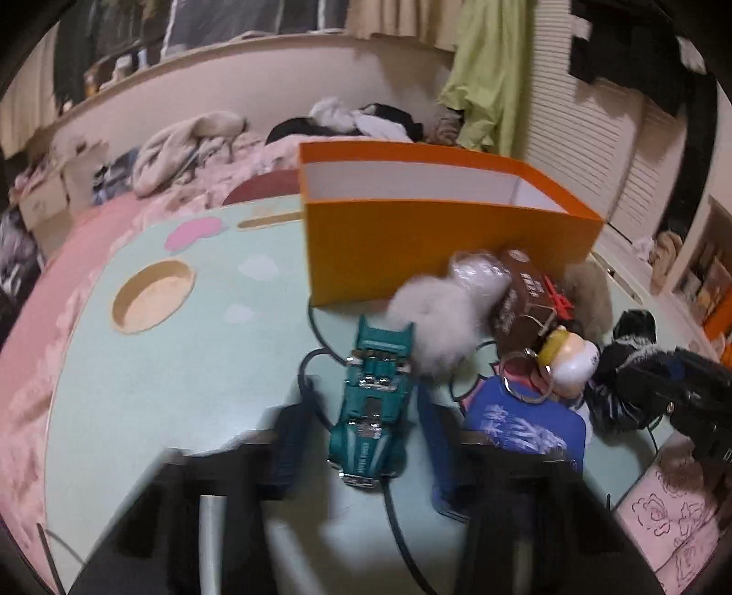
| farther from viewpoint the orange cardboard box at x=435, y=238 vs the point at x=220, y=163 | the point at x=220, y=163 |
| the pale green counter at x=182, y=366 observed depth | 5.1 inches |
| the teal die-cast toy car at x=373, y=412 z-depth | 4.0 inches |
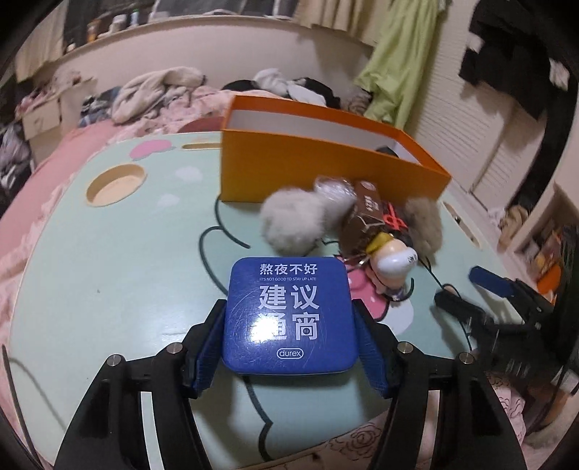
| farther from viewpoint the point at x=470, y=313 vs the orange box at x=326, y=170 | the orange box at x=326, y=170 |
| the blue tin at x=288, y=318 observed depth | 3.7 inches |
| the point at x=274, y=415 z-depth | 3.5 inches |
